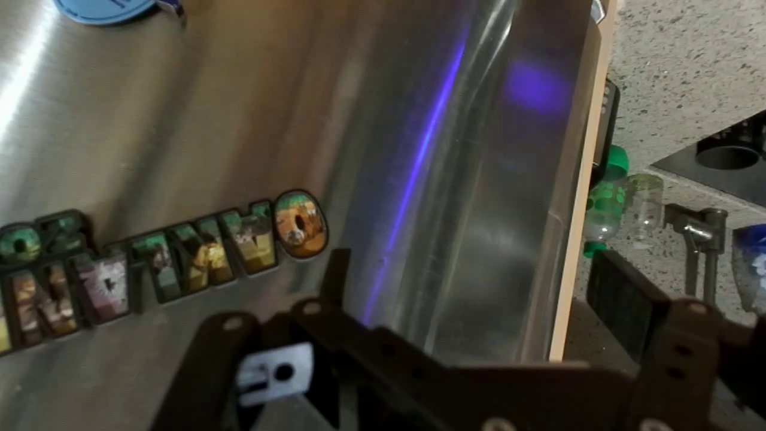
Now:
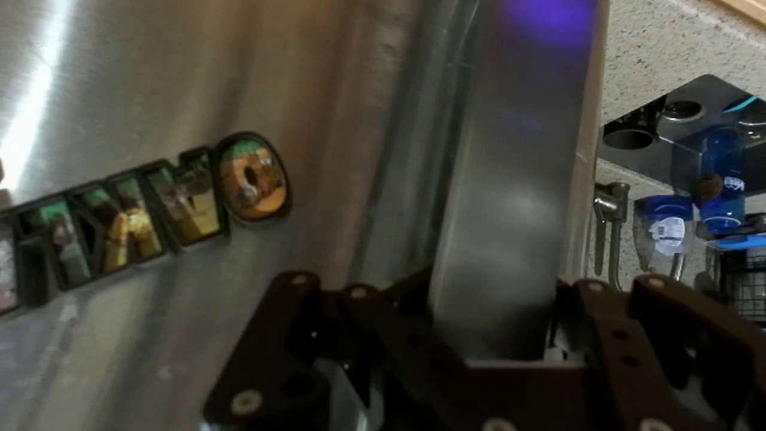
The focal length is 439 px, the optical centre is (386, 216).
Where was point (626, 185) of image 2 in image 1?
[723, 212]
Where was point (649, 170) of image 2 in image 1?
[751, 194]
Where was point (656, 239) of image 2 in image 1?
[761, 275]
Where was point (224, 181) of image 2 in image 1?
moved
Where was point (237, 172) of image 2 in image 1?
moved
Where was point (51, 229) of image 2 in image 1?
moved
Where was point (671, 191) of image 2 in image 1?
out of view
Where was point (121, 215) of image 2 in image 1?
moved
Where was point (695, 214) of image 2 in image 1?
out of view
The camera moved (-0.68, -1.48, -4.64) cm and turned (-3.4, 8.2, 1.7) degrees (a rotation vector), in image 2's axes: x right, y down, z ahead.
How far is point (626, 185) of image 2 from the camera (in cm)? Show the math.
Same point in image 1: (723, 212)
Lens distortion: small
Without the rotation = (723, 212) rotated by (3.4, -8.2, -1.7) degrees = (633, 179)
Shift in x = 633 - 626 = 7 px, too small to triangulate
Estimated depth ≈ 132.3 cm
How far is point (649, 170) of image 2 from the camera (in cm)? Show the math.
Same point in image 1: (751, 194)
Lens distortion: small
Without the rotation = (751, 194) rotated by (3.4, -8.2, -1.7) degrees = (656, 162)
Shift in y = 162 - 170 = -8 px, too small to triangulate
Estimated depth ≈ 127.0 cm
